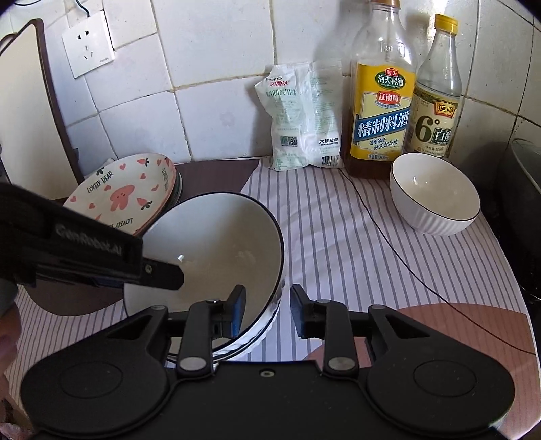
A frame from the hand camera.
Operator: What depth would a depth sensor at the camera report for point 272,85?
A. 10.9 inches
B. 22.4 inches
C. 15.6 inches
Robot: A
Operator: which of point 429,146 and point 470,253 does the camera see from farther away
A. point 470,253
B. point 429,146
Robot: B
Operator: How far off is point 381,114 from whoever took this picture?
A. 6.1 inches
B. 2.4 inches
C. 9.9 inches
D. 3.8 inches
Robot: C
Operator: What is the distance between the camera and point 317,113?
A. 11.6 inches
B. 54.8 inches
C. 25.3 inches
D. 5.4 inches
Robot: A
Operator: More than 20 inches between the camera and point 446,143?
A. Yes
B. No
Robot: B
